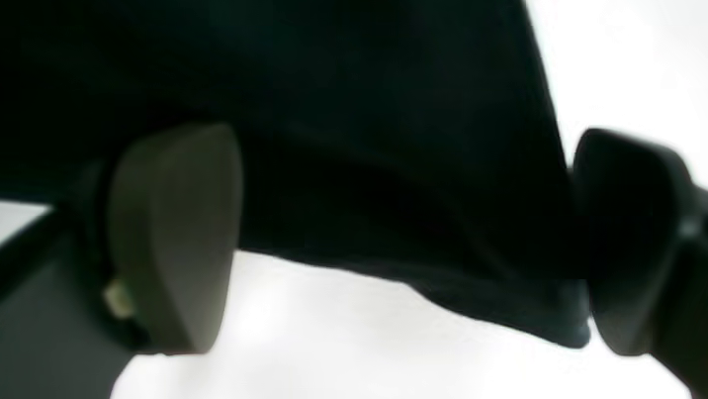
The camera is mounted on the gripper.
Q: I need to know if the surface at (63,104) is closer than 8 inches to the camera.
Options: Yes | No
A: Yes
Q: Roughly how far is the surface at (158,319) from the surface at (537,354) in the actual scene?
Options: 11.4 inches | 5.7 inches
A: 5.7 inches
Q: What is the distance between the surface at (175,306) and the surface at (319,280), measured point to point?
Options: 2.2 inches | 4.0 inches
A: 4.0 inches
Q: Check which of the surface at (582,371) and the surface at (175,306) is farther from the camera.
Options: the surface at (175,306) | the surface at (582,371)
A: the surface at (582,371)
